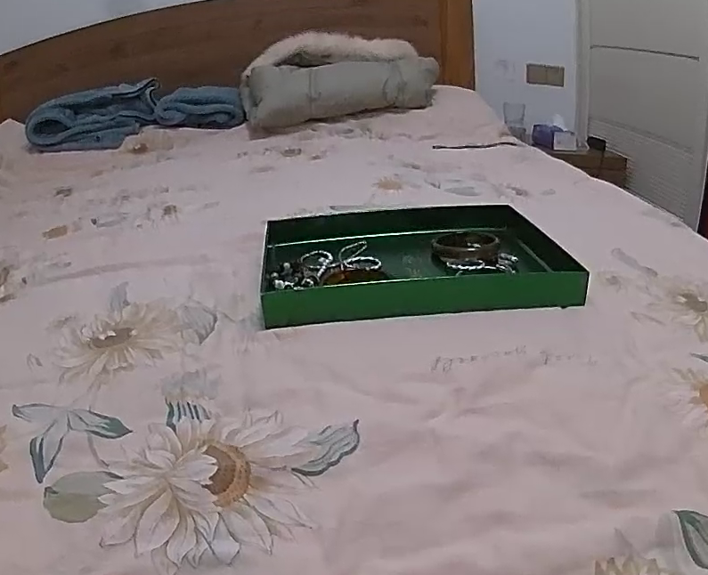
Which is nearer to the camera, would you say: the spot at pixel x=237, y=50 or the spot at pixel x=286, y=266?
the spot at pixel x=286, y=266

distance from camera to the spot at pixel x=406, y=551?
24.5 cm

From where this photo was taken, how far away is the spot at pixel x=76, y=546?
24.3 cm

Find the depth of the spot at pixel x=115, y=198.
100.5 cm

